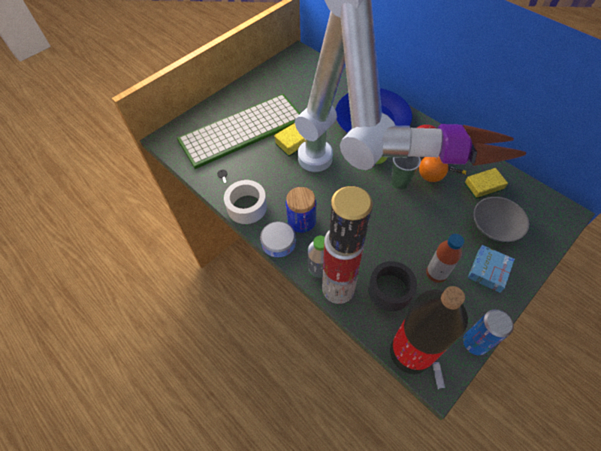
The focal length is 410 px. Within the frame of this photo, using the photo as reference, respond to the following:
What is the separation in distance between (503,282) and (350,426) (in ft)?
3.08

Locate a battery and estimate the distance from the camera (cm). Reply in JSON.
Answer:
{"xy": [438, 375], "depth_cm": 82.6}

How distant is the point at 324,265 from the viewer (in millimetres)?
818

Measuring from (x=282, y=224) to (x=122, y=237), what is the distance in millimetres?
1319

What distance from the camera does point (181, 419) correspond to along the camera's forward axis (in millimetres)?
1579

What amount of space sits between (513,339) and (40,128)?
2.75 m

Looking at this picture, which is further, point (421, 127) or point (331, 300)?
point (421, 127)

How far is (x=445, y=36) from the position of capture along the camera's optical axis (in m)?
1.06

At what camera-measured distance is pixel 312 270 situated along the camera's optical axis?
946 mm

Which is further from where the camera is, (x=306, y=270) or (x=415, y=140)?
(x=306, y=270)

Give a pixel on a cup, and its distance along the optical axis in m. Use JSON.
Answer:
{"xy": [404, 175], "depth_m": 1.032}

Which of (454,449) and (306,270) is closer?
(306,270)

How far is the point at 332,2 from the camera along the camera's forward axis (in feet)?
2.32

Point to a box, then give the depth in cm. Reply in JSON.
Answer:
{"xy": [491, 268], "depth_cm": 93.2}

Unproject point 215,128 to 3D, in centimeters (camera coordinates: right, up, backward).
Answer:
(-25.1, 28.4, -120.4)

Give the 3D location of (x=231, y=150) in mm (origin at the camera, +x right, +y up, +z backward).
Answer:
(-197, 212, -1163)

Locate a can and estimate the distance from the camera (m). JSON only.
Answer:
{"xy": [278, 239], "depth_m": 0.978}

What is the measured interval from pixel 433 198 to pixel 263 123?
0.53 m

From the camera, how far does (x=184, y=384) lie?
1.65m

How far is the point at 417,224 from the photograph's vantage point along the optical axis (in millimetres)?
1033

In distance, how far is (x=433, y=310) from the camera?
63.0cm
